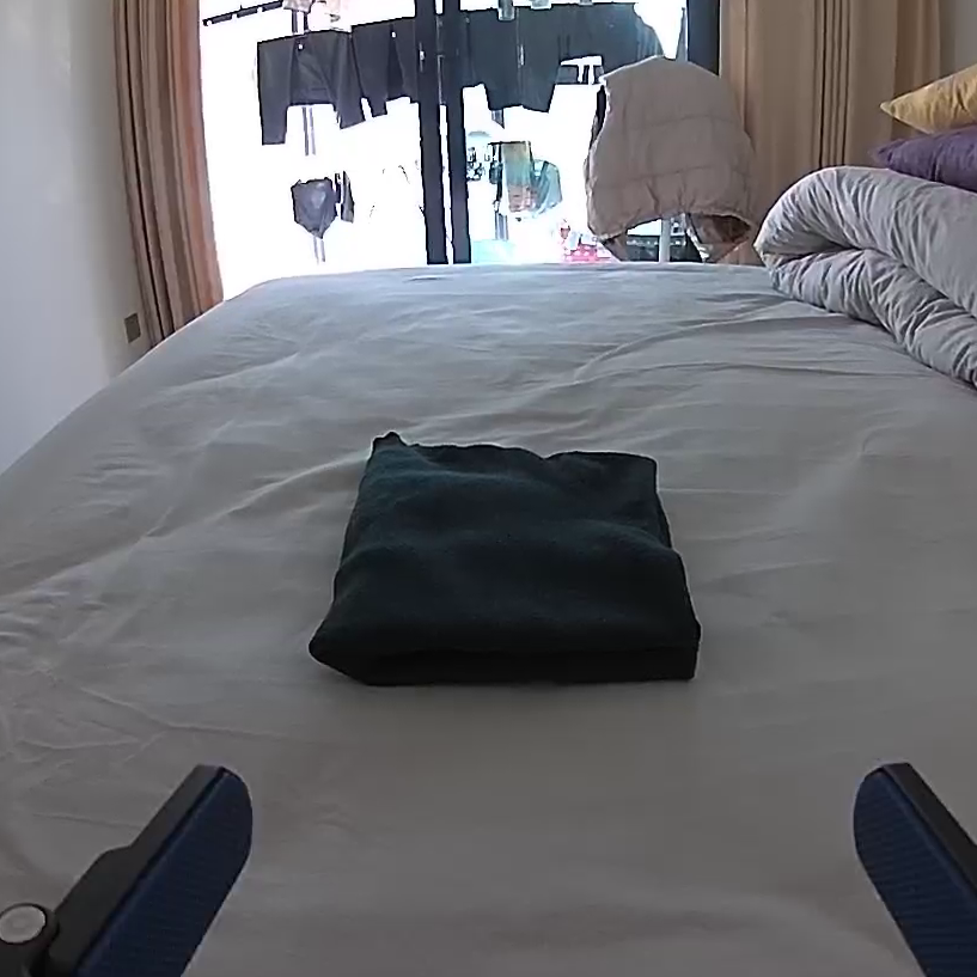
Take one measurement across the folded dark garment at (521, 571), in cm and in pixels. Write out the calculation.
Physical size ≈ 23.4 cm
Edges: (339, 556), (687, 586)
Size in pixels = √((687 − 339)² + (586 − 556)²) = 349 px
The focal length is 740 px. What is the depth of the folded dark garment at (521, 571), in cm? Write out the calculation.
Depth = focal length × physical size ÷ size in pixels = 740 × 23.4 ÷ 349 = 49.6 cm
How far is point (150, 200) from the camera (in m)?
1.96
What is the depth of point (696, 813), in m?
0.33
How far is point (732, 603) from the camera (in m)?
0.48
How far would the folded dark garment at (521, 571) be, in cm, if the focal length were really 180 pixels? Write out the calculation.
Depth = focal length × physical size ÷ size in pixels = 180 × 23.4 ÷ 349 = 12.1 cm
